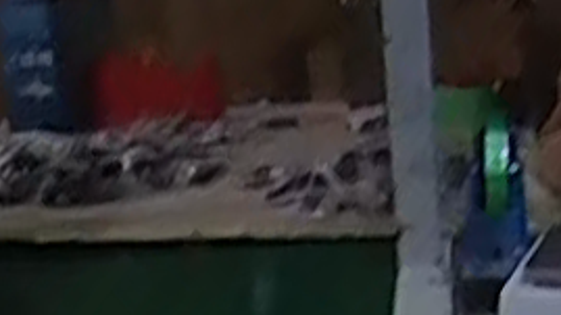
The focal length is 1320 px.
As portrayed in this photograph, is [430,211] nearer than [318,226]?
Yes

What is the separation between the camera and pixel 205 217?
1365mm

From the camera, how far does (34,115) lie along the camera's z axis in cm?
190.7

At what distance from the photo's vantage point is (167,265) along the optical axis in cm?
144.7

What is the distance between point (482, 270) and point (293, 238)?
0.791 ft

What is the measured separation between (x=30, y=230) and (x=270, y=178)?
283 millimetres

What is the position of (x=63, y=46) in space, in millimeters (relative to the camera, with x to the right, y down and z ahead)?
(-338, -172, 2076)

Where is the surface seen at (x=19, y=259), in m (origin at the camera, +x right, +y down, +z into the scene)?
(-0.285, 0.112, 1.455)

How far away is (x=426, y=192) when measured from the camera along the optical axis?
1211 millimetres

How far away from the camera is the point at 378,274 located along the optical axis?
4.438 ft

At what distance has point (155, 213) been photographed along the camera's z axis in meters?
1.366

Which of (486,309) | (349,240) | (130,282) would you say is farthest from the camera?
(130,282)

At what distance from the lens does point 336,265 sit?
1.371m

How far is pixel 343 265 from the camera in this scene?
136.8 centimetres

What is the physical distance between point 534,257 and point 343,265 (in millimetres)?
359

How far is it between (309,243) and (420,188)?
19.9 cm

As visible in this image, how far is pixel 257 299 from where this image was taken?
1.448m

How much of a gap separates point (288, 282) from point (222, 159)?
9.79 inches

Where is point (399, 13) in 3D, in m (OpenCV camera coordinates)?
(0.105, -0.127, 1.162)

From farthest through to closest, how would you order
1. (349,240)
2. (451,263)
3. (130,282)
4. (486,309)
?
(130,282) → (349,240) → (451,263) → (486,309)

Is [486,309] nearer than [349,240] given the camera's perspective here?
Yes

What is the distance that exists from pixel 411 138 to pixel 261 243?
242mm

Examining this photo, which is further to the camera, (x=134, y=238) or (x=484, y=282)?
(x=134, y=238)
